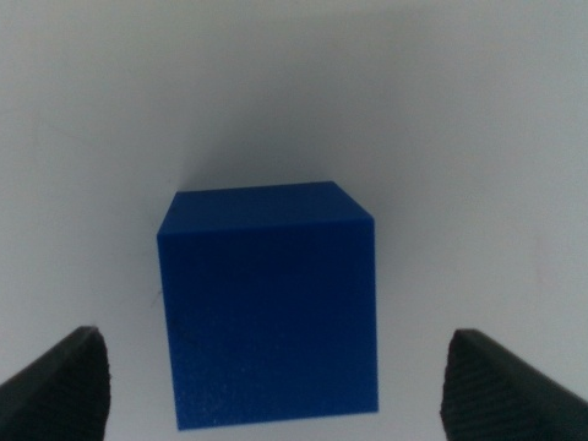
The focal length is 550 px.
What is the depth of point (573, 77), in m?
0.167
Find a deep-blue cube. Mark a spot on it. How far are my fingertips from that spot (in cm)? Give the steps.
Where the fingertips would meet: pixel (279, 367), depth ≈ 11.9 cm
Deep-blue cube: pixel (266, 246), depth ≈ 12.7 cm
Ahead = object depth - fingertip depth = 12.7 - 11.9 = 0.8 cm
Right of the fingertips ≈ -0.3 cm
Down from the fingertips ≈ -2.5 cm
Straight-line distance = √(ahead² + right² + down²) = √(0.8² + (-0.3)² + (-2.5)²) = 2.6 cm
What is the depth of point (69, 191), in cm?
17.1
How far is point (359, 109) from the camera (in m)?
0.166
